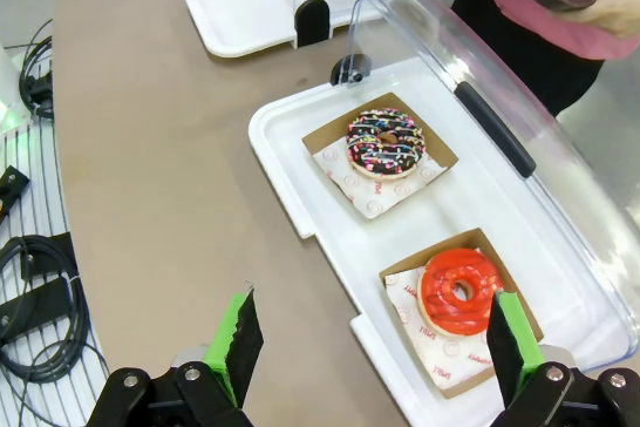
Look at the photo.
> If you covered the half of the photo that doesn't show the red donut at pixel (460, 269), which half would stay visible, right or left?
right
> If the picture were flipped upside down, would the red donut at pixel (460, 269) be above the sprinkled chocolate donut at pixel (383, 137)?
yes
